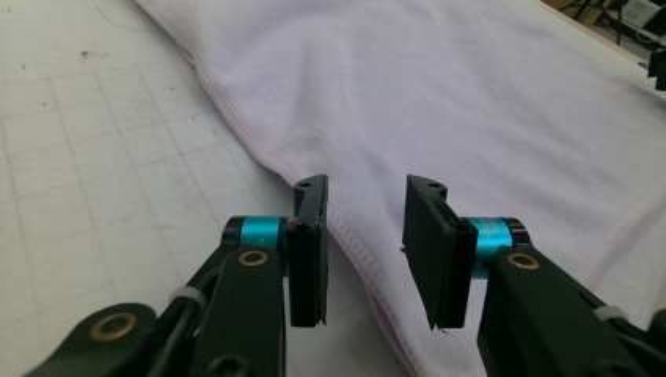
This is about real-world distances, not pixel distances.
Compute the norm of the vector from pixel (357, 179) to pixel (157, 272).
3.6 in
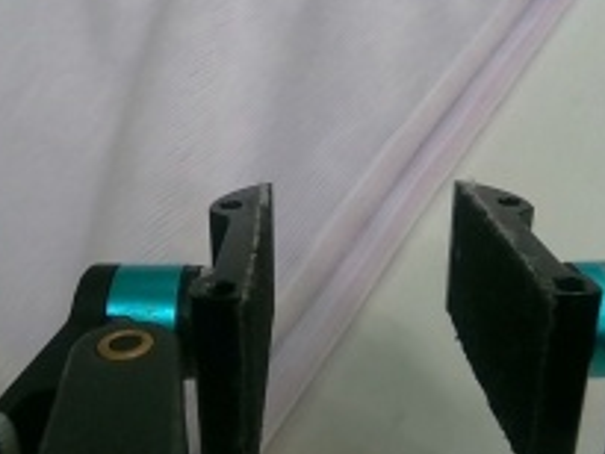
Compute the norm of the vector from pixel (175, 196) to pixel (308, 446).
2.7 in
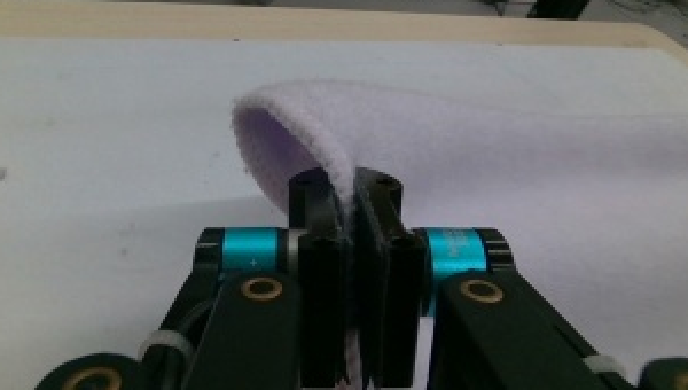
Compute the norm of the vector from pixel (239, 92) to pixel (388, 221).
7.3 in
